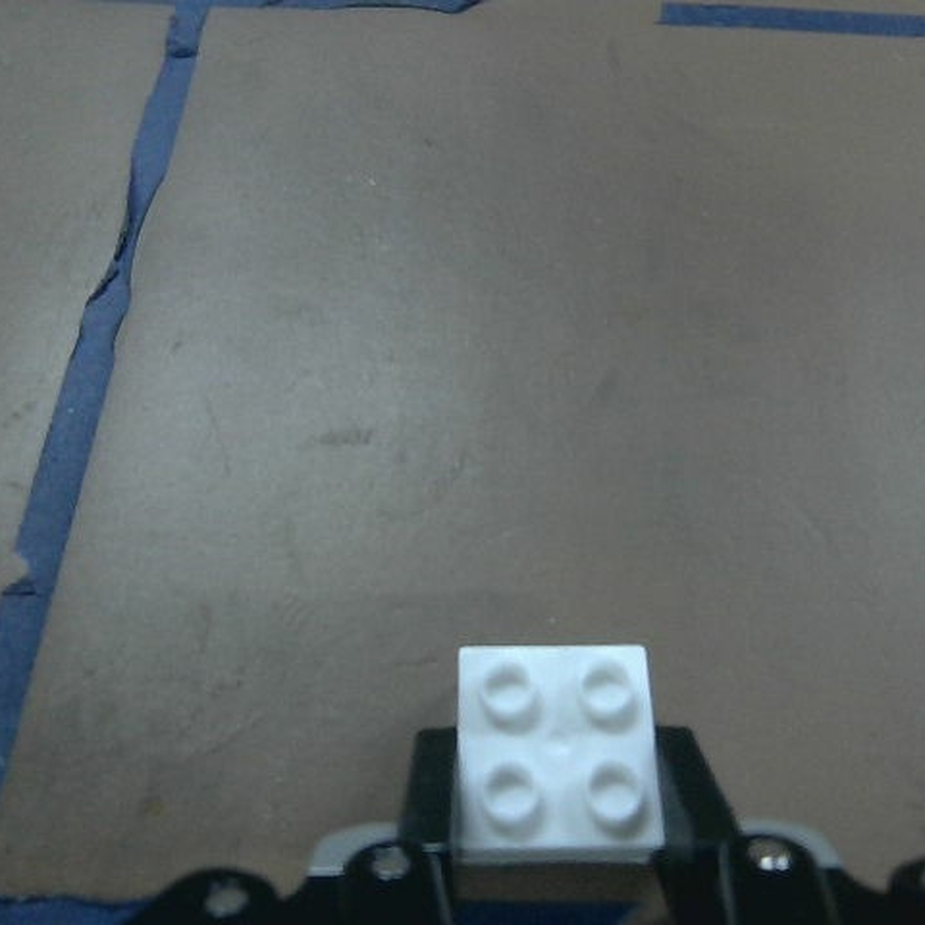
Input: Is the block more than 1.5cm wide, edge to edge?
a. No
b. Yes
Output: b. Yes
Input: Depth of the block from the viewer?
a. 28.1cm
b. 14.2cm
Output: b. 14.2cm
